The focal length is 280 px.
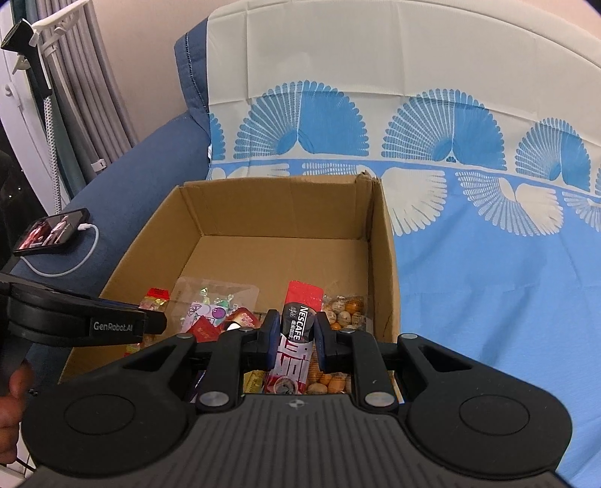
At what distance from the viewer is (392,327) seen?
0.622 feet

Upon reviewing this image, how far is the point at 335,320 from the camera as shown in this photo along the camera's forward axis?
28.4cm

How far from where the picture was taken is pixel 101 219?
33.7 cm

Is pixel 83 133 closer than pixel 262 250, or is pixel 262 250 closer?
pixel 262 250

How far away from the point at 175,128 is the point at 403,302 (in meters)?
0.58

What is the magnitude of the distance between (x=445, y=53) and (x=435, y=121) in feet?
0.49

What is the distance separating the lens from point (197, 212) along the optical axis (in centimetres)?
41.4

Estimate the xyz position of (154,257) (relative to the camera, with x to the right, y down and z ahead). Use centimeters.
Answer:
(-18.5, 0.8, 33.4)

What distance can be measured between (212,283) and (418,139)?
0.44m

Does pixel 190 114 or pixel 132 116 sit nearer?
pixel 190 114

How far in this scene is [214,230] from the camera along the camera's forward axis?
434 mm

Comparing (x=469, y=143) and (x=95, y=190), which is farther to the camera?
(x=469, y=143)

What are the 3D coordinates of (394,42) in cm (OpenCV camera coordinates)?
(18.6, -40.1, 40.3)

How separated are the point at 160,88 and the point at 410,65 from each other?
765 millimetres

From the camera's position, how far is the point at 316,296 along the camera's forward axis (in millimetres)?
148

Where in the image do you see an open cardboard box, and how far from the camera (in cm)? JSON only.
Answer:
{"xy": [263, 210], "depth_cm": 39.4}

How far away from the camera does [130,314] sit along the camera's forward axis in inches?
4.91

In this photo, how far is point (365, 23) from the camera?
0.40 meters
